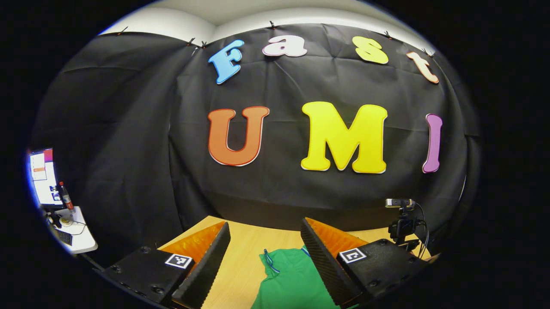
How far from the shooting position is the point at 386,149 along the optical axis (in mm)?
372

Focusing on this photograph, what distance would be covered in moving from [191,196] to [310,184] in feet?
1.86

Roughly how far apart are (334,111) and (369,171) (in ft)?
0.87

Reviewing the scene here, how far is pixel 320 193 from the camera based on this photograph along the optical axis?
1.474ft

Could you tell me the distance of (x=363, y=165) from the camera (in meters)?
0.40

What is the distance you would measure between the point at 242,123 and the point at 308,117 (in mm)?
230

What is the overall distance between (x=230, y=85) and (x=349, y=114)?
448 millimetres

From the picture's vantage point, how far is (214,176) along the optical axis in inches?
20.49

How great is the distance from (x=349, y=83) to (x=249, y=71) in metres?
0.37

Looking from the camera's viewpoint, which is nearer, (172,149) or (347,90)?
(347,90)

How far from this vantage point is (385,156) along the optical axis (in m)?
0.38

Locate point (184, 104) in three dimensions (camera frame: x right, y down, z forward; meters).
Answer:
(-0.412, -0.270, 0.500)

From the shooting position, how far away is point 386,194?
0.40 m

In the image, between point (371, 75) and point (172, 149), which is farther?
point (172, 149)

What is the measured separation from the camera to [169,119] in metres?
0.53

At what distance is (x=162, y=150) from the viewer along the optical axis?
532 mm

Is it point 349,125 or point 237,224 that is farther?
point 237,224

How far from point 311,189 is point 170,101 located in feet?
2.67

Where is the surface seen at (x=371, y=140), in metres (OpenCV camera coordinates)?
(0.328, -0.061, 0.382)

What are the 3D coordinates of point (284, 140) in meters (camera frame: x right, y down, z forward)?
(0.033, -0.060, 0.445)

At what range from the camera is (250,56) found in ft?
1.35
